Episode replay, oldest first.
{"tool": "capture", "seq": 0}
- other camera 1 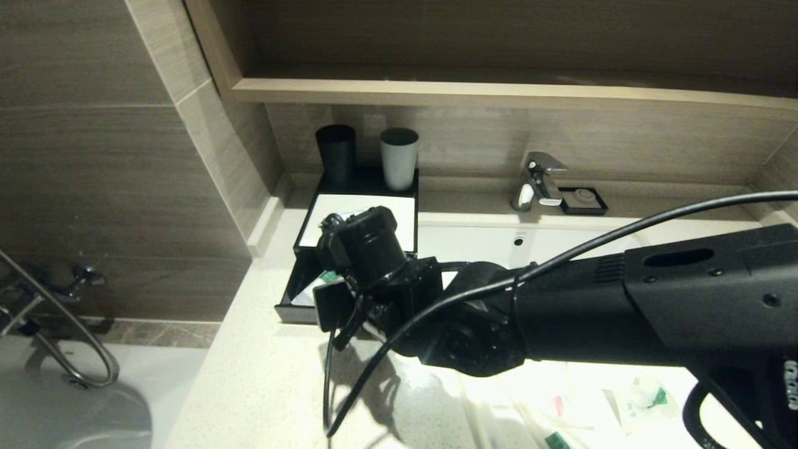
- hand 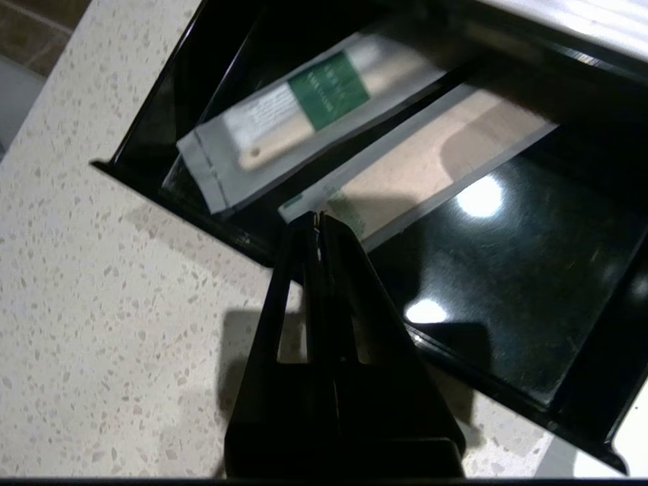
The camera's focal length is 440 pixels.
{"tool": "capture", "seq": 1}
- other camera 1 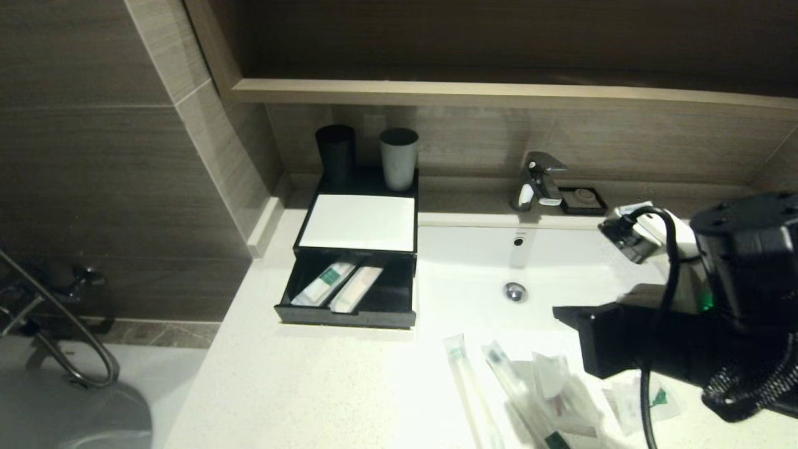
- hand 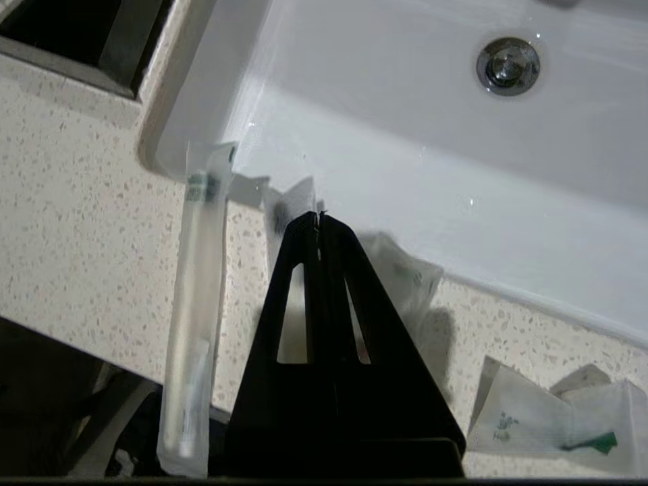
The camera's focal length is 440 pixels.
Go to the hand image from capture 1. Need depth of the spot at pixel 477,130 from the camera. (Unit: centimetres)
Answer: 43.5
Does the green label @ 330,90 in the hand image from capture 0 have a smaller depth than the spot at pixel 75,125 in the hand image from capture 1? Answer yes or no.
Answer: yes
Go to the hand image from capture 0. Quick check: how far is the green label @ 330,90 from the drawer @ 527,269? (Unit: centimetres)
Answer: 11.5
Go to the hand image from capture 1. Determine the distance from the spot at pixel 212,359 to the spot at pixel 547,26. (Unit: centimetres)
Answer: 43.6
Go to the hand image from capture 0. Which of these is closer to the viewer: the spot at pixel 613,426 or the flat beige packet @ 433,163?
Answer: spot at pixel 613,426
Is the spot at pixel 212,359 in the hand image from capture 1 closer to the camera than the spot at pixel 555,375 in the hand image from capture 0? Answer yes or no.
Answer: no
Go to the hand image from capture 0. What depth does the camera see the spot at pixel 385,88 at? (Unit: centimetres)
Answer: 18.9
